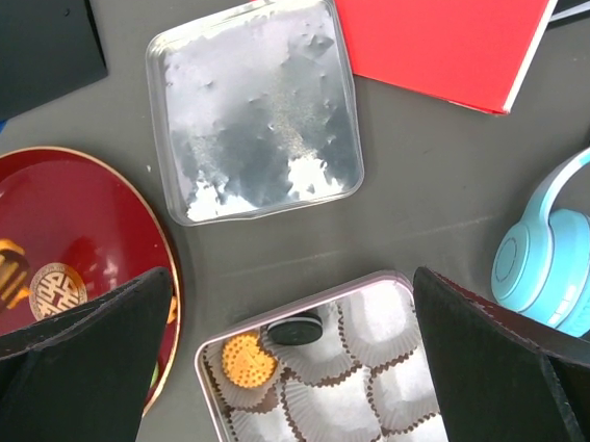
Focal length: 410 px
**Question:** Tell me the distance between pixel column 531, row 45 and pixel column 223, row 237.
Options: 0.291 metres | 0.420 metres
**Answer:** 0.291 metres

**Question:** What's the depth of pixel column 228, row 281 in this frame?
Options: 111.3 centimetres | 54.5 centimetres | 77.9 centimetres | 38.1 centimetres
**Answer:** 38.1 centimetres

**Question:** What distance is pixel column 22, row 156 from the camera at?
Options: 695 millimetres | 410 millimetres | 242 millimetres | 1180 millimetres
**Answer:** 410 millimetres

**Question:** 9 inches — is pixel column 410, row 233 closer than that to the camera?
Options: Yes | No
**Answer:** No

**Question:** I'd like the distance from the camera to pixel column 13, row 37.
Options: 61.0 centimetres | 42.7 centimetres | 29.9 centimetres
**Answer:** 42.7 centimetres

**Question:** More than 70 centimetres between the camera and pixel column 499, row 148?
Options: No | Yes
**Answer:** No

